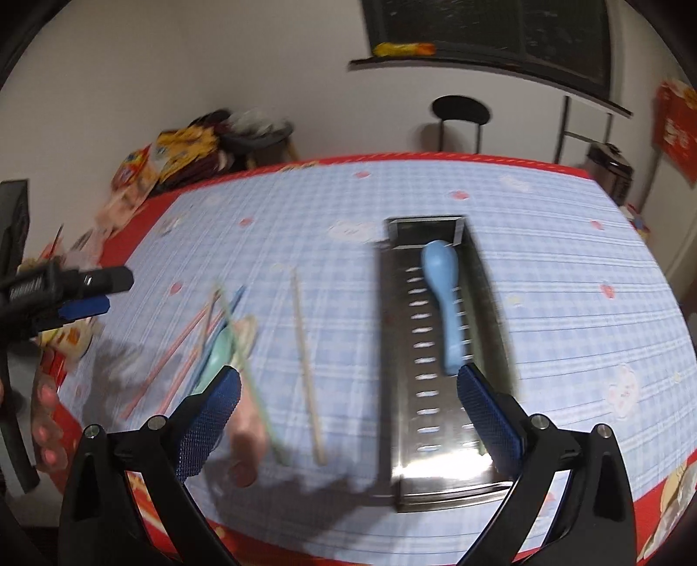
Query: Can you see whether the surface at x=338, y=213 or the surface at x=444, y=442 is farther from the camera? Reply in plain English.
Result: The surface at x=338, y=213, by depth.
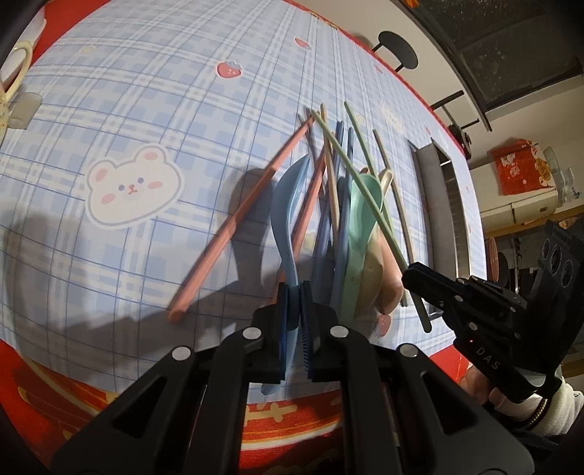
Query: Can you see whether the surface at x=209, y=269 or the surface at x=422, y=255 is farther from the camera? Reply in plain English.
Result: The surface at x=422, y=255, by depth.
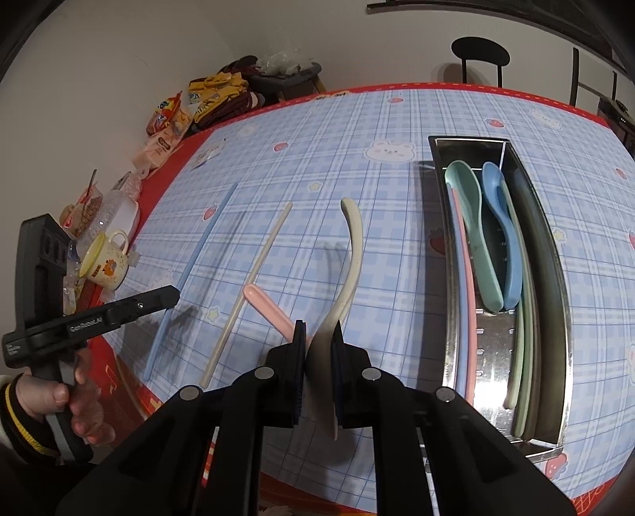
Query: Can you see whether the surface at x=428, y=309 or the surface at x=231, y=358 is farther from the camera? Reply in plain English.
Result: The surface at x=231, y=358, by depth.
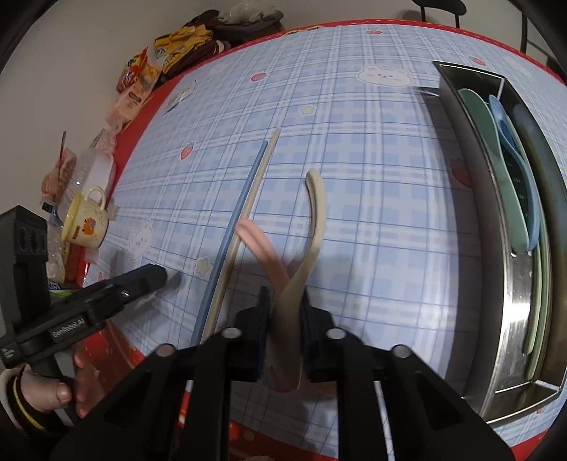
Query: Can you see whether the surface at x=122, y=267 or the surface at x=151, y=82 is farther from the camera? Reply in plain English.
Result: The surface at x=151, y=82, by depth.
